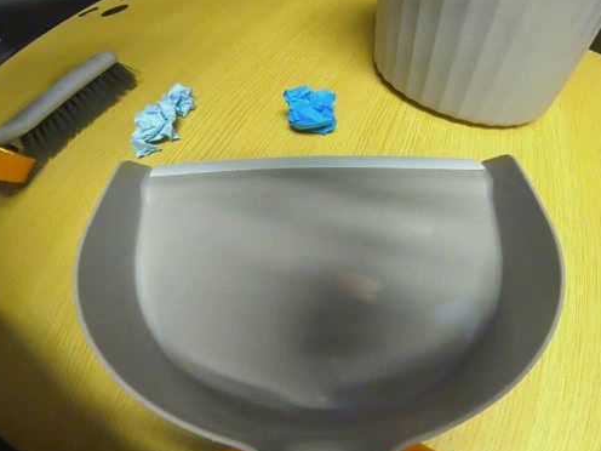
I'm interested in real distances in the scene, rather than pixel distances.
The estimated distance from pixel [351, 50] to pixel [394, 153] is 0.185 m.
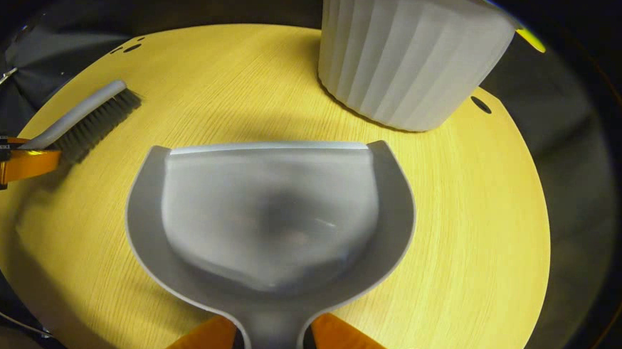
The estimated distance from pixel [92, 304] to pixel [127, 129] is 0.221 m.
